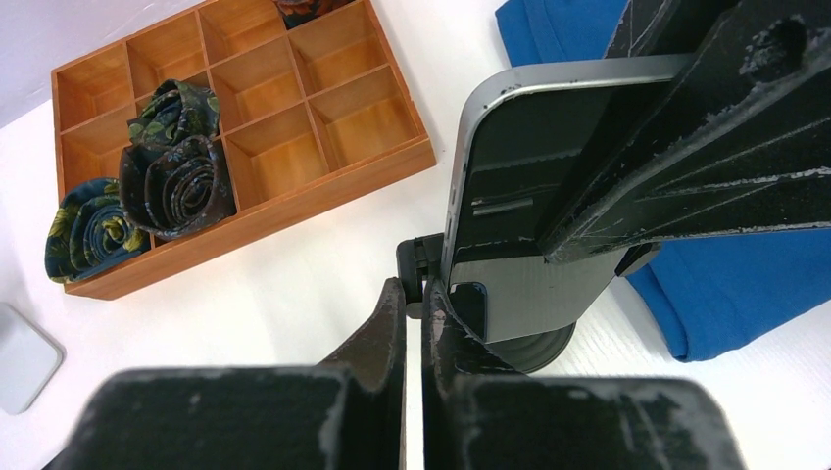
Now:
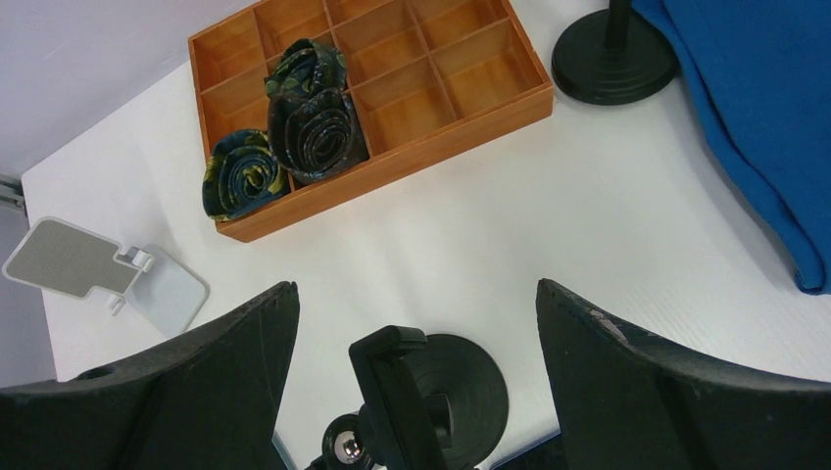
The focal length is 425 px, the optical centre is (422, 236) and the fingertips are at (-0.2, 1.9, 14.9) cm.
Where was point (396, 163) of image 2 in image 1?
[268, 216]
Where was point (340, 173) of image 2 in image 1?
[203, 230]
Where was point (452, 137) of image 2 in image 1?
[325, 190]
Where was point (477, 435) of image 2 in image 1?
out of view
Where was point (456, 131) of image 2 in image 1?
[328, 185]
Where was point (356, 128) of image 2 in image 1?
[220, 181]
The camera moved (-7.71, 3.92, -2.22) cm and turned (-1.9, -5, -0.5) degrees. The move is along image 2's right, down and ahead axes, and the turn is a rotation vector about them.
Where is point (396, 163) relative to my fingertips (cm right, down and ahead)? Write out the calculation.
In image 1: (268, 216)
Lens distortion: small
Corrected for the turn = (268, 216) rotated by (1.9, 5, 0.5) degrees = (309, 201)
Disparity in x = 309 - 396 = -87 px
Pixels from centre = 309 - 422 = -113 px
Depth = (focal length * move right - pixels from centre * move ahead) / disparity = (425 * (-7.71) - (-113) * (-2.22)) / (-87) = (-3276.75 - 250.86) / (-87) = -3527.61 / (-87) = 40.5 cm
Right of the camera = (x - centre x) * depth / focal length = (396 - 422) * 40.5 / 425 = -2.5 cm
Down from the camera = (y - centre y) * depth / focal length = (163 - 236) * 40.5 / 425 = -7.0 cm
Offset = (right, down, depth) - fingertips = (-2.5, -7.0, 40.5) - (-0.2, 1.9, 14.9) = (-2.3, -8.9, 25.6) cm
If I closed now, would that point be between the fingertips? no
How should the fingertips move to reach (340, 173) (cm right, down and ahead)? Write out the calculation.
In image 1: (203, 230)
Lens distortion: small
Corrected for the turn = (203, 230) rotated by (1.9, 5, 0.5) degrees = (248, 215)
Disparity in x = 248 - 340 = -92 px
Pixels from centre = 248 - 422 = -174 px
Depth = (focal length * move right - pixels from centre * move ahead) / disparity = (425 * (-7.71) - (-174) * (-2.22)) / (-92) = (-3276.75 - 386.28) / (-92) = -3663.03 / (-92) = 39.8 cm
Right of the camera = (x - centre x) * depth / focal length = (340 - 422) * 39.8 / 425 = -7.7 cm
Down from the camera = (y - centre y) * depth / focal length = (173 - 236) * 39.8 / 425 = -5.9 cm
Offset = (right, down, depth) - fingertips = (-7.7, -5.9, 39.8) - (-0.2, 1.9, 14.9) = (-7.5, -7.8, 24.9) cm
If I closed now, would that point be between the fingertips? no
